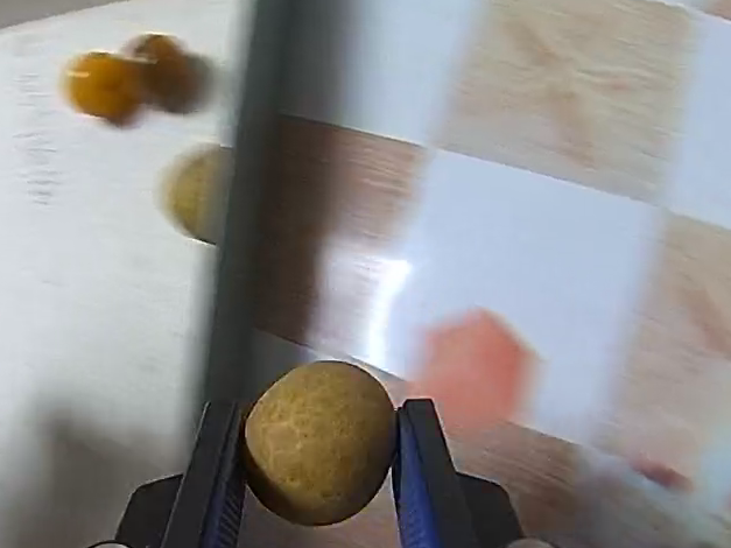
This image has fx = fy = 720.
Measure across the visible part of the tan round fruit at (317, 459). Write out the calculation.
Actual size ≈ 2.7 cm
Endpoints: (314, 527), (323, 362)
Size in the image = √((323 - 314)² + (527 - 362)²) = 165 px
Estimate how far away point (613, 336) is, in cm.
16.8
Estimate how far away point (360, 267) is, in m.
0.20
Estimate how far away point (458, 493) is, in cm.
9.0
